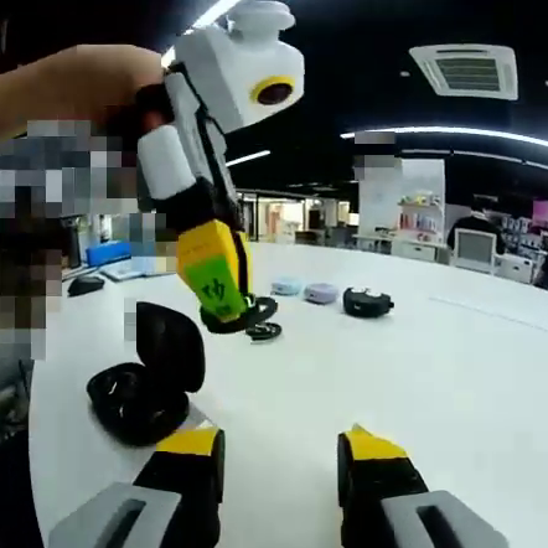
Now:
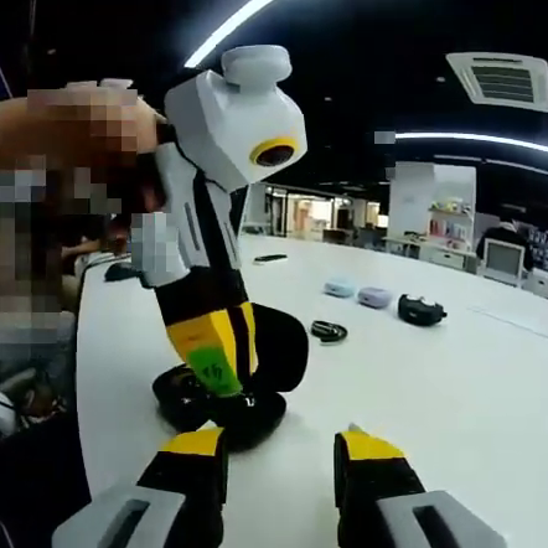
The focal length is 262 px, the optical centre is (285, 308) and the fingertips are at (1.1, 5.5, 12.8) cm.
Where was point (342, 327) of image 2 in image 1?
[276, 325]
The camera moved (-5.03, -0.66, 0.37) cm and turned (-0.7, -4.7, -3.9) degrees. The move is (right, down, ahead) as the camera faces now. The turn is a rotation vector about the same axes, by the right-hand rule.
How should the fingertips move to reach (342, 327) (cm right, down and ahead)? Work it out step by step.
Same point in image 1: (276, 325)
Lens distortion: small
With the camera's turn undone = (276, 325) rotated by (0.7, 4.7, 3.9) degrees = (296, 322)
Shift in x = 296 - 342 = -46 px
Pixels from centre = 296 - 285 = 11 px
Depth = (focal length * move right - pixels from centre * move ahead) / shift = (262 * (-5.03) - 11 * 0.37) / (-46) = (-1317.86 - 4.07) / (-46) = -1321.93 / (-46) = 28.7 cm
Right of the camera = (x - centre x) * depth / focal length = (342 - 285) * 28.7 / 262 = 6.2 cm
Down from the camera = (y - centre y) * depth / focal length = (327 - 308) * 28.7 / 262 = 2.1 cm
Offset = (right, down, depth) - fingertips = (6.2, 2.1, 28.7) - (1.1, 5.5, 12.8) = (5.1, -3.4, 15.9) cm
Between the fingers? no
